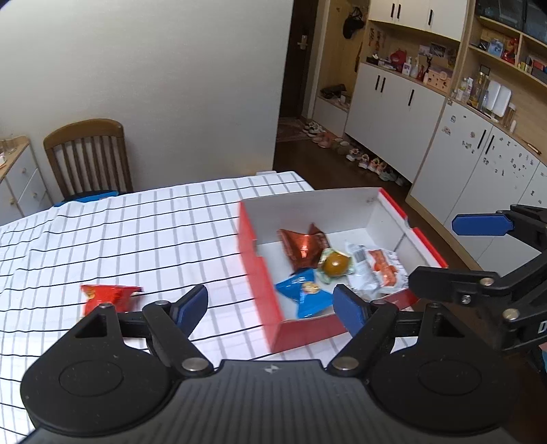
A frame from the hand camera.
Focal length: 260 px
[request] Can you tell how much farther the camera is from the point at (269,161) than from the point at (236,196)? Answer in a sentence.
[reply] I'd say 89 cm.
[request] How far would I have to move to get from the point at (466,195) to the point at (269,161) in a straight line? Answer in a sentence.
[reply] It comes to 140 cm.
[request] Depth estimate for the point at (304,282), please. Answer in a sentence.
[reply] The point at (304,282) sits about 37 cm away.
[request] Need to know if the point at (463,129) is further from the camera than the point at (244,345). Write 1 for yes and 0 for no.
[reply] 1
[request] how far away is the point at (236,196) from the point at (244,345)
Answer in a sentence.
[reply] They're about 34 cm apart.
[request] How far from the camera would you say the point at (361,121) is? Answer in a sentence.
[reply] It's 223 cm away.
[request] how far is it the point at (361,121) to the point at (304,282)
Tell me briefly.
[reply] About 233 cm, straight-line.
